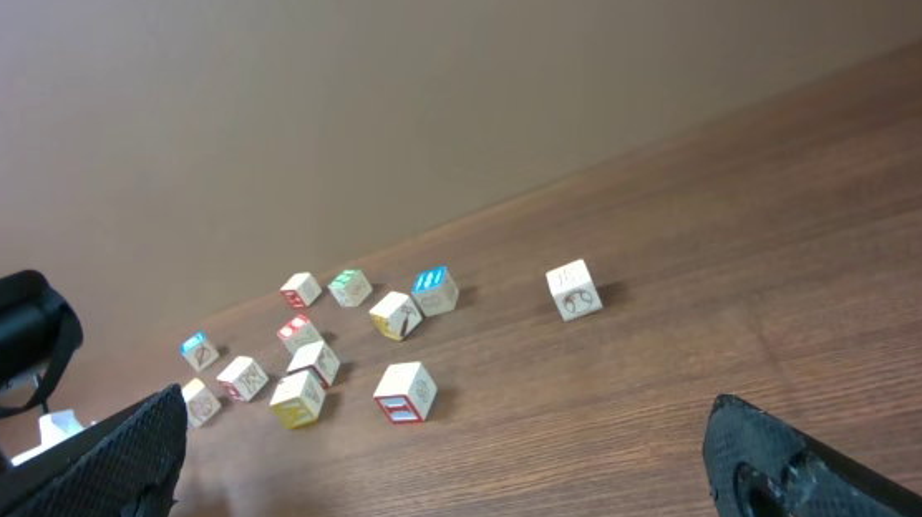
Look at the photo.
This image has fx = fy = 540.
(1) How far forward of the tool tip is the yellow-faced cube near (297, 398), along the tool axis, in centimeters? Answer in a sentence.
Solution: Measured along the approach axis, the fingertips are short of the yellow-faced cube near (297, 398) by 26cm.
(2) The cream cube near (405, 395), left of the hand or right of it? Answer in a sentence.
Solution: Relative to the end effector, the cream cube near (405, 395) falls on the left.
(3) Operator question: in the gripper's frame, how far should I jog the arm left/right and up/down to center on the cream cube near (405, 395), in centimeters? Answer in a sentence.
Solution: The in-plane displacement from the gripper axis to the cream cube near (405, 395) amounts to 3cm left and 19cm down.
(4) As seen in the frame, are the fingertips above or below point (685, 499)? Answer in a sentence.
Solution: The fingertips appear above point (685, 499) in the frame.
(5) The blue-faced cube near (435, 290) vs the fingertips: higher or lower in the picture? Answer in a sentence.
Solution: In the picture, the blue-faced cube near (435, 290) appears higher than the fingertips.
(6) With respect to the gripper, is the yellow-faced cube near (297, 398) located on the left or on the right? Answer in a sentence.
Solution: Relative to the gripper, the yellow-faced cube near (297, 398) is on the left.
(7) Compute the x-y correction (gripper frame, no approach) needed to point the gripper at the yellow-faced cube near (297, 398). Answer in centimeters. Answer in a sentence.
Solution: In the gripper's own frame, pointing the fingers straight at the yellow-faced cube near (297, 398) calls for a shift of 12cm left and 23cm down.
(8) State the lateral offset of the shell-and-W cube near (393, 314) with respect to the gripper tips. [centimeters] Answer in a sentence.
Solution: Lining my fingers up with the shell-and-W cube near (393, 314) takes a sideways move of 5cm left.
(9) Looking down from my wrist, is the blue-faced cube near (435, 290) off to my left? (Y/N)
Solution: Y.
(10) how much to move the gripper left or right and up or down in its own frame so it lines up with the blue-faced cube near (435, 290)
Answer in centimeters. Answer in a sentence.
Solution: To line the gripper up with the blue-faced cube near (435, 290) in its own frame, it should move 1cm left and 18cm down.
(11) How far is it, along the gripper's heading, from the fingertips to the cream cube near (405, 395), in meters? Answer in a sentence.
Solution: Along where the gripper points, the separation between its tips and the cream cube near (405, 395) is 0.21m.
